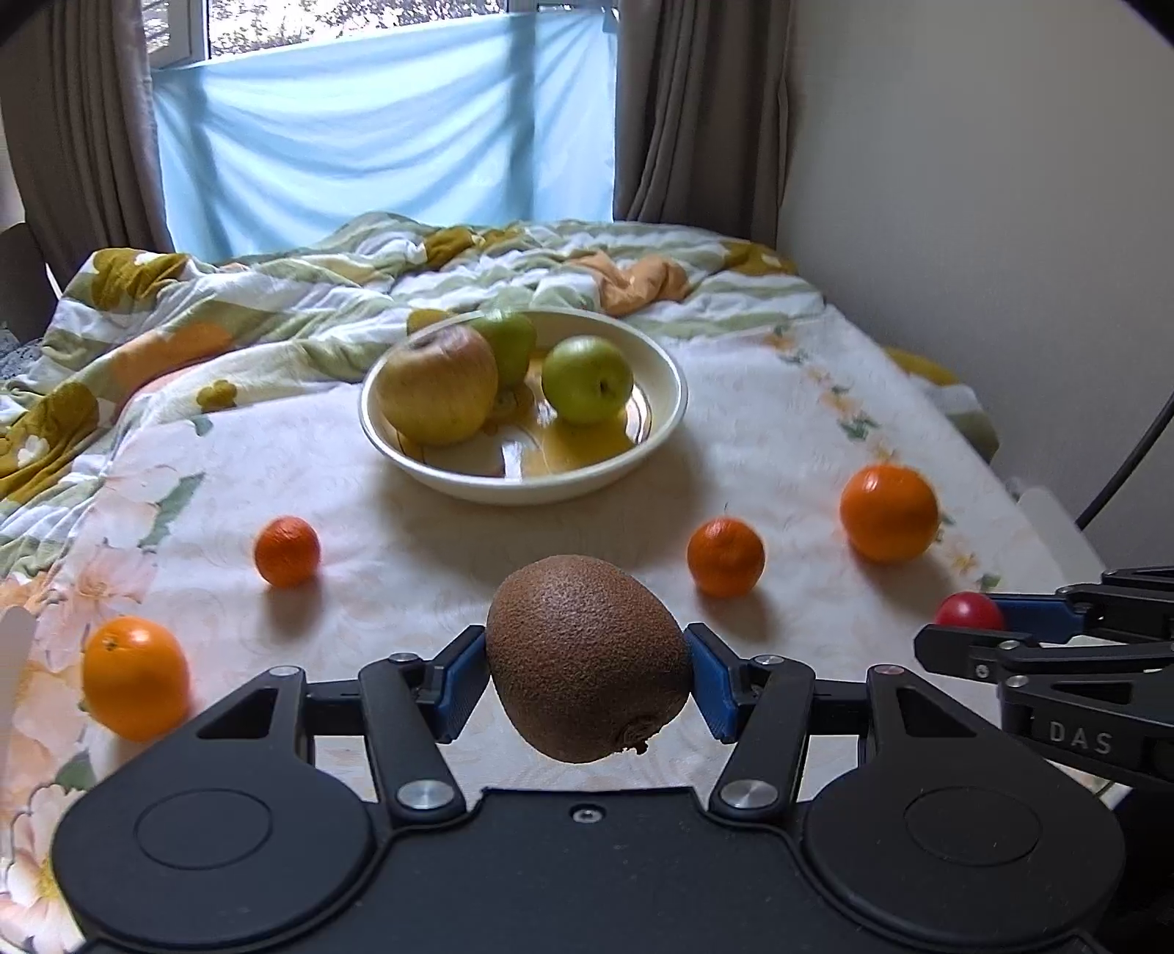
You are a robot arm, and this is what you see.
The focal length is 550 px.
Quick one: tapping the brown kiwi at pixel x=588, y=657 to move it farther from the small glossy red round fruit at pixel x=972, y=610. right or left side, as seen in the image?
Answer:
right
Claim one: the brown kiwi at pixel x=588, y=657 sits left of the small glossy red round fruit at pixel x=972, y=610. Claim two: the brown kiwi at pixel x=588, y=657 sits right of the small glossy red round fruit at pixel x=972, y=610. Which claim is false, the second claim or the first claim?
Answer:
the second claim
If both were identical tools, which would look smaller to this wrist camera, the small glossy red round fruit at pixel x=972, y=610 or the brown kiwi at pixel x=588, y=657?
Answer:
the small glossy red round fruit
